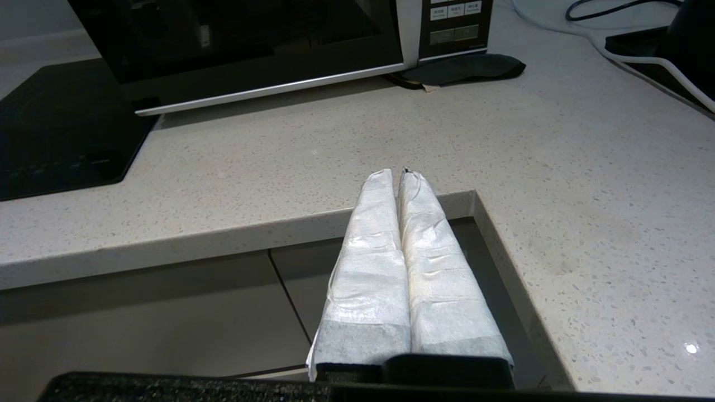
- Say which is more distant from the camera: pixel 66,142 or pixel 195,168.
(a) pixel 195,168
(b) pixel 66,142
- b
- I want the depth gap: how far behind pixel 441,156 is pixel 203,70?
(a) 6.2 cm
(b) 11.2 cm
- a
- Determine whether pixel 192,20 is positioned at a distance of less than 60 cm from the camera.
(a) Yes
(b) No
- a
